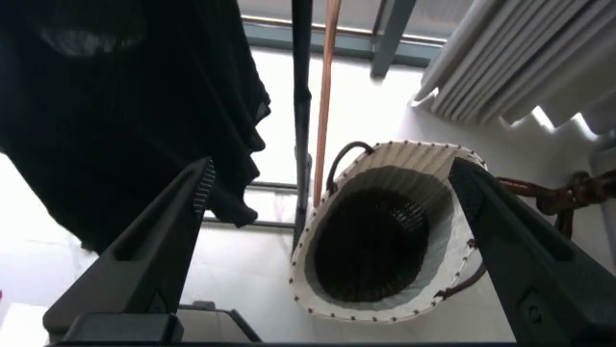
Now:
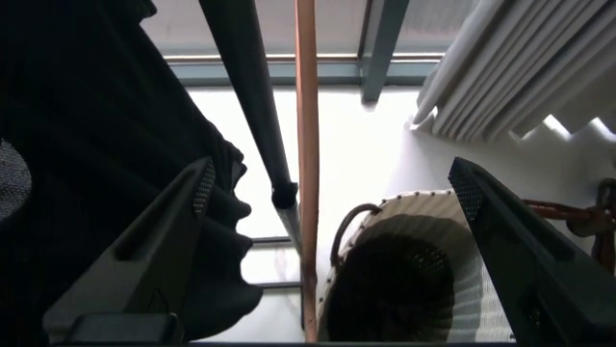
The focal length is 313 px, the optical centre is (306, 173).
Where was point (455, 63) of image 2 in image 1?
[457, 44]
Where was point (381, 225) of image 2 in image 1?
[372, 174]
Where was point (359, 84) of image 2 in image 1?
[370, 59]
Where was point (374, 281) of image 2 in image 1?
[360, 232]
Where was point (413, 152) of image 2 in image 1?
[412, 127]
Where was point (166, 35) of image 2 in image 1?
out of view
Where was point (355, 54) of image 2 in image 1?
[370, 31]
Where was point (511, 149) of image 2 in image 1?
[500, 135]
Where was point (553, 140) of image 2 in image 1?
[539, 131]
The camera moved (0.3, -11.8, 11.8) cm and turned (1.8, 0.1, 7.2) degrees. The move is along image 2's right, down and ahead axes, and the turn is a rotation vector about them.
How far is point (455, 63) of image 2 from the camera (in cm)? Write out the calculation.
Same point in image 1: (457, 44)
Lens distortion: small
With the camera's turn undone = (457, 44) rotated by (-1.8, -0.1, -7.2) degrees = (438, 38)
Disparity in y = 38 - 63 = -25 px
Pixels from centre = 38 - 173 = -135 px
Depth = (focal length × move down - pixels from centre × move ahead) / disparity = (313 × (-11.8) - (-135) × 11.8) / (-25) = (-3693.4 - (-1593)) / (-25) = -2100.4 / (-25) = 84.0 cm
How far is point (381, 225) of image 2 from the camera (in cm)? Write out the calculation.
Same point in image 1: (372, 174)
Lens distortion: small
With the camera's turn undone = (372, 174) rotated by (-1.8, -0.1, -7.2) degrees = (372, 176)
Disparity in y = 176 - 225 = -49 px
Pixels from centre = 176 - 173 = 3 px
Depth = (focal length × move down - pixels from centre × move ahead) / disparity = (313 × (-11.8) - 3 × 11.8) / (-49) = (-3693.4 - 35.4) / (-49) = -3728.8 / (-49) = 76.1 cm
